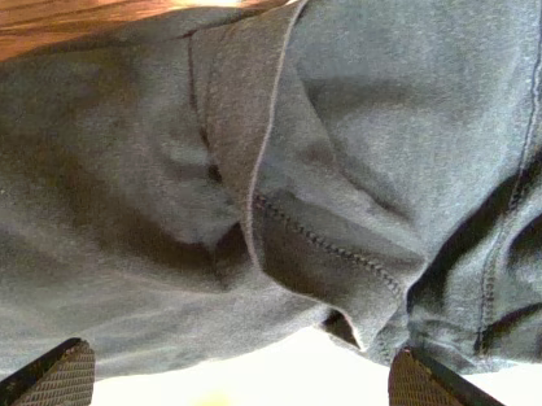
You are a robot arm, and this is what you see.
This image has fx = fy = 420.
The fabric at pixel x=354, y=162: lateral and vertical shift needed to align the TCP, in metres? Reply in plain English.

About 0.039m to the right and 0.024m up.

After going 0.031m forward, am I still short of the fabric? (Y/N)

Y.

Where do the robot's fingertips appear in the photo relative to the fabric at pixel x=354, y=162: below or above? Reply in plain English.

The robot's fingertips appear below the fabric at pixel x=354, y=162 in the photo.

